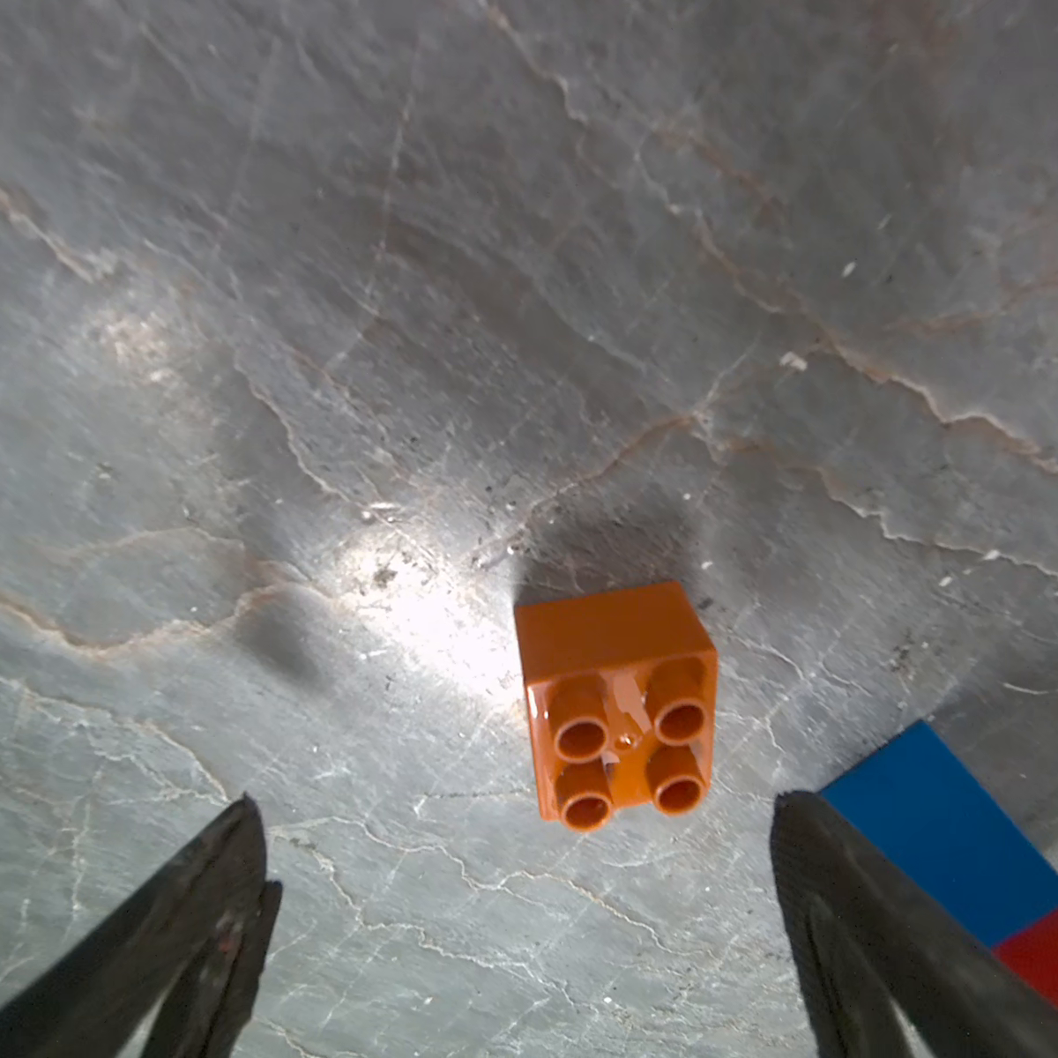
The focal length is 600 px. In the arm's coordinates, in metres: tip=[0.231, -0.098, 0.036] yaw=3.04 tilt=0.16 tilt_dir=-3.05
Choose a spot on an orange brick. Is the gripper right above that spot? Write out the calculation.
Orange brick: at (619, 706)
Going straight down, the gripper lands at: (503, 713)
Gap right in the image ≈ 0.016 m
Gap up in the image ≈ 0.017 m
Image right, in the arm's axes = (cos(yaw), sin(yaw)) = (cos(3.04), sin(3.04)) = (-0.995, 0.101)
Image up, in the arm's axes = (-sin(yaw), cos(yaw)) = (-0.101, -0.995)
Move = gap right * image right + gap up * image up = 0.016 * (-0.995, 0.101) + 0.017 * (-0.101, -0.995) = (-0.018, -0.015) m
Target = tip + move = (0.231, -0.098) + (-0.018, -0.015) = (0.213, -0.113) m
Length of the move = sqrt((-0.018)^2 + (-0.015)^2) = 0.023 m
Lined up (within 0.02 m)? 0.023 >= 0.02, so no
